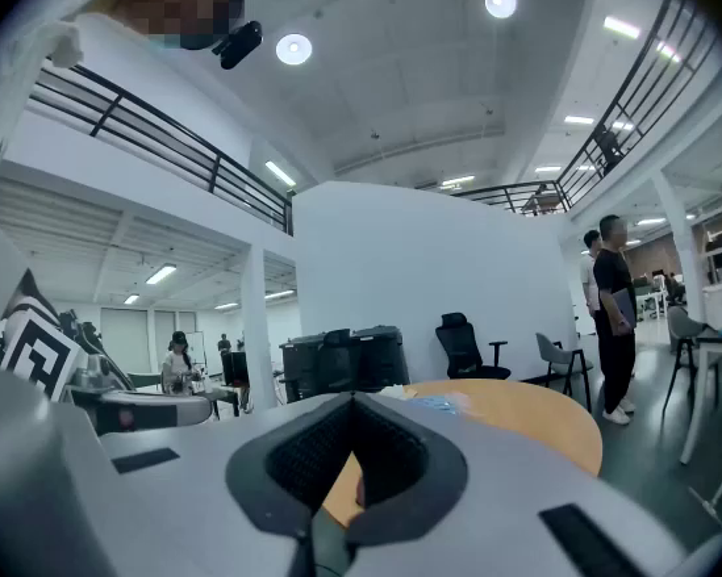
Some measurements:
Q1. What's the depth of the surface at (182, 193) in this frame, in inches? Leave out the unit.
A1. 59.7

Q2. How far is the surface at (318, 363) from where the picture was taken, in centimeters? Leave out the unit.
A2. 194.2

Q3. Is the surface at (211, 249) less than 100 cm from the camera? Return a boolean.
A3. False

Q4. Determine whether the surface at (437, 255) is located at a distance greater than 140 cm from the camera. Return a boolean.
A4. True

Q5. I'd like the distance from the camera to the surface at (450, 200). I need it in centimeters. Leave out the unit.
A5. 257.3

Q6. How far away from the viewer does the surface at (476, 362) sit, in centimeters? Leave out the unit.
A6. 204.2

